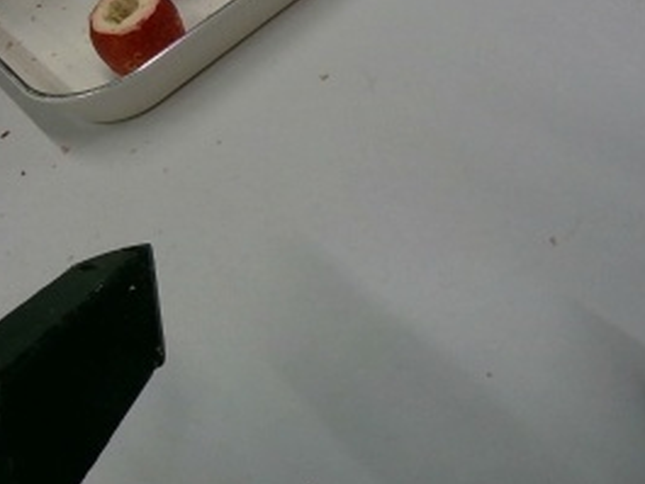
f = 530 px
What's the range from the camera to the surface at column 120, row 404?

around 79 mm

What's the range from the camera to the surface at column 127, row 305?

around 82 mm

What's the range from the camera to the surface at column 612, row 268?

around 115 mm

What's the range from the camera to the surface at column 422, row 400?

around 111 mm

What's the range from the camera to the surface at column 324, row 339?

around 124 mm

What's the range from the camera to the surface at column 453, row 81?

around 157 mm

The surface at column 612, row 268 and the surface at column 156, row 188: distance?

around 126 mm

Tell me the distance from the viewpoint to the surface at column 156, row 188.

around 162 mm

